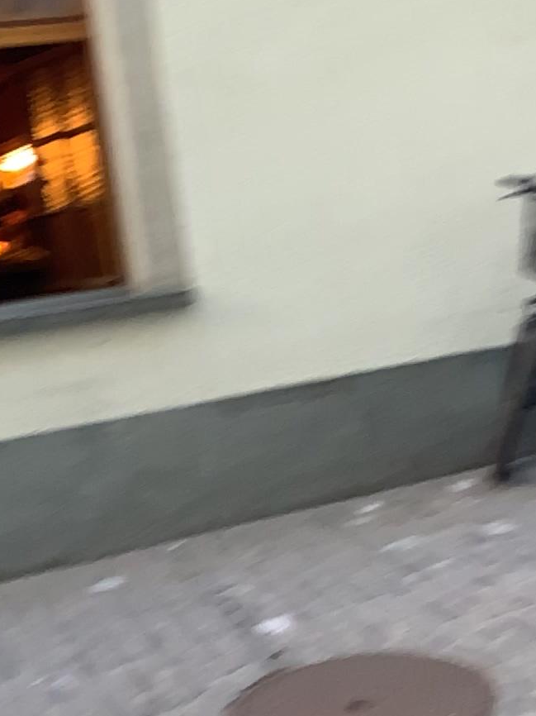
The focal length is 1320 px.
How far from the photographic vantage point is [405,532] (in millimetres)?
5005

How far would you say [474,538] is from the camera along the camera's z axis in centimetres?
479

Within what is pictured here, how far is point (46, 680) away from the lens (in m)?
4.00

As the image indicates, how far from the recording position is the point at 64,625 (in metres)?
4.50

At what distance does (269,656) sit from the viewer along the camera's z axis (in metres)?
3.96
